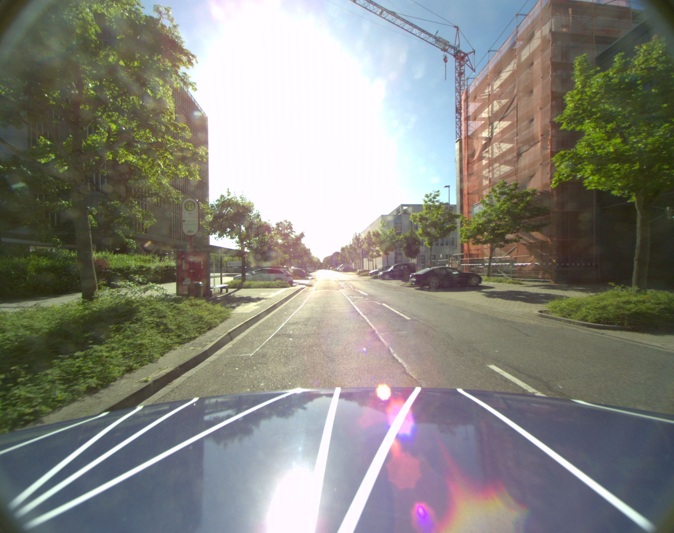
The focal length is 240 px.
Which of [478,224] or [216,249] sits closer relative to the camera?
[216,249]

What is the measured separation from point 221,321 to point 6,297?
11.0 m

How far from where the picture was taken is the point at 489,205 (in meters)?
18.9

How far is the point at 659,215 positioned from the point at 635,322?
13.2 ft

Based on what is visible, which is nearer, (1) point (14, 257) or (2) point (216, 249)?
(2) point (216, 249)

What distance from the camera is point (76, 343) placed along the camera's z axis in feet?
11.4

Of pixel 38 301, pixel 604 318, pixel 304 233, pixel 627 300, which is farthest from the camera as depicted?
pixel 304 233

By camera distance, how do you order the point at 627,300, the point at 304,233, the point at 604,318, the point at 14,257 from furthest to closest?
1. the point at 304,233
2. the point at 14,257
3. the point at 627,300
4. the point at 604,318

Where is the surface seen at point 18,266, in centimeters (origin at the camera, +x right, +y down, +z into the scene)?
(-1360, -13, 1006)

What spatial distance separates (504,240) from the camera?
714 inches

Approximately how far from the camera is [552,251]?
16.0m

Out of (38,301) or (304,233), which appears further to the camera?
(304,233)

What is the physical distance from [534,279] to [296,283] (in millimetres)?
19967

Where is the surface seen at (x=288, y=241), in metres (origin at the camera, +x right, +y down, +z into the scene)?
(-5.97, -3.26, 28.49)

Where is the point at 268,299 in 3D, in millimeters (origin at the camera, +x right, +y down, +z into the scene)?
(-3380, 1455, 11413)

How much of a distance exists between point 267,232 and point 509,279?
19.8 m

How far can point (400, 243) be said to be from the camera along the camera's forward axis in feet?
91.4

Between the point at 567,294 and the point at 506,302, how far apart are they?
4018 millimetres

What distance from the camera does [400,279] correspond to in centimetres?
2603

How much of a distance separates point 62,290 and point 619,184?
70.3 ft

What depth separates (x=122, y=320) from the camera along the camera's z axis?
419 centimetres

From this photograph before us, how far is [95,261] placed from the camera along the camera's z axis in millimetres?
13881

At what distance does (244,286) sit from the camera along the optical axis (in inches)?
625
